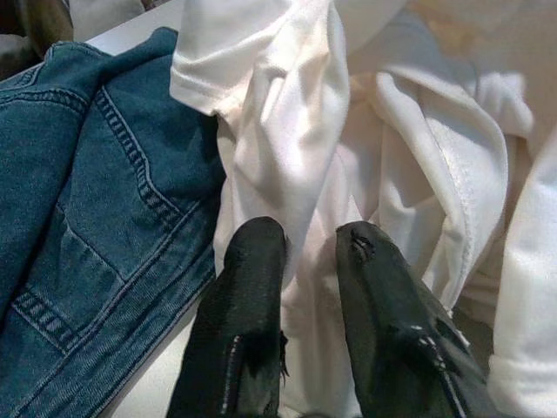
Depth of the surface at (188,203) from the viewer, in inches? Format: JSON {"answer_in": 7.2}
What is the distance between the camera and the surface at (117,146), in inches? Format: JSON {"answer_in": 7.6}
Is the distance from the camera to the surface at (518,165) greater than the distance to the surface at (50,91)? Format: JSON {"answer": false}
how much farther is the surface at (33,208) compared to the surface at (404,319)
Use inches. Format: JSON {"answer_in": 4.7}
